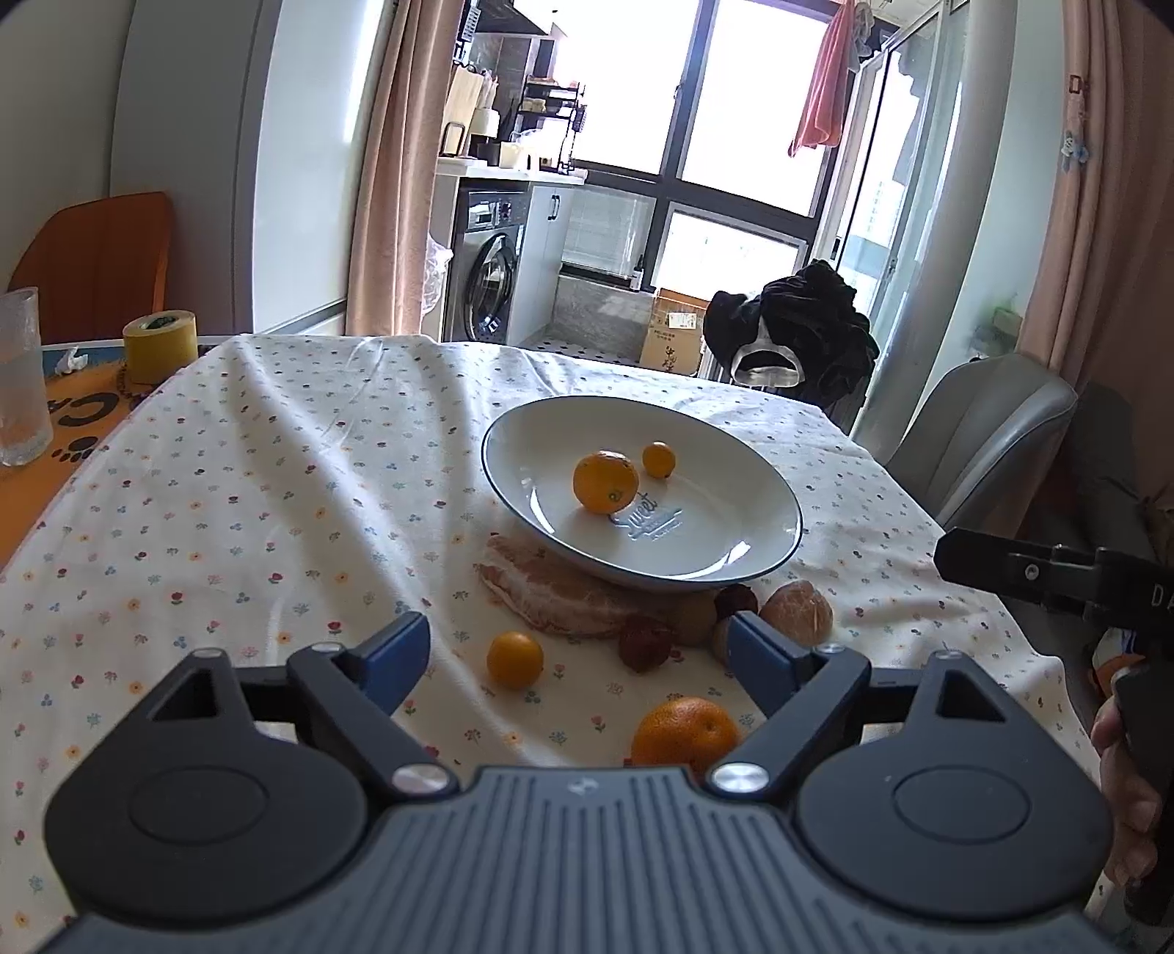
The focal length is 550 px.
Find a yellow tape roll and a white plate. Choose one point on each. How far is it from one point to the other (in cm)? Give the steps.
Yellow tape roll: at (156, 343), depth: about 38.0 cm
White plate: at (723, 521), depth: about 36.8 cm
Gap in the image plane: about 51.8 cm
Depth gap = 38.0 - 36.8 = 1.2 cm
Total distance = sqrt(gap in the image plane^2 + depth gap^2) = sqrt(51.8^2 + 1.2^2) = 51.8 cm
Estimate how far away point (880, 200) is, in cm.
175.0
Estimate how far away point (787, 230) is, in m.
2.472
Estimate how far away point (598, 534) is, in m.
0.331
